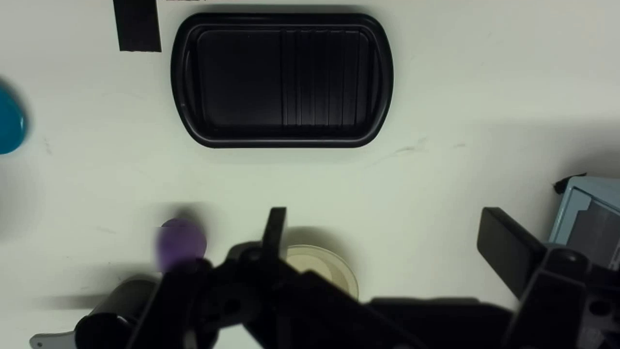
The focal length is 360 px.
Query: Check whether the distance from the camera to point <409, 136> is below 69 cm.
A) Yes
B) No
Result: A)
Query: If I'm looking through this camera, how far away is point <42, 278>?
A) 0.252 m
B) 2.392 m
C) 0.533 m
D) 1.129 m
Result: C)
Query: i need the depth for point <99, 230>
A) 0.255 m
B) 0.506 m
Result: B)
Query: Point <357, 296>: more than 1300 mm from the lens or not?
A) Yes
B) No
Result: B)
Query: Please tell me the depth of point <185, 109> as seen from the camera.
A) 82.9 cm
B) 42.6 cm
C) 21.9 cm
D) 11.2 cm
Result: B)
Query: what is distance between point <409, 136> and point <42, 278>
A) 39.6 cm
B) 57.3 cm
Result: B)
